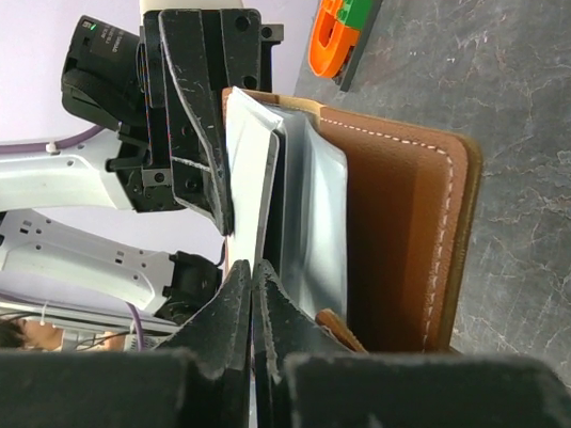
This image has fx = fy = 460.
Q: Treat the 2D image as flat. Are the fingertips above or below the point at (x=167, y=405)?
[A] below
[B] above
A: B
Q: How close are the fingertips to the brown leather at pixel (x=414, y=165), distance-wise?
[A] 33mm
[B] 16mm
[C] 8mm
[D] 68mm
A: D
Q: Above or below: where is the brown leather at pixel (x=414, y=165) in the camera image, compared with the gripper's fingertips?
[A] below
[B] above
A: B
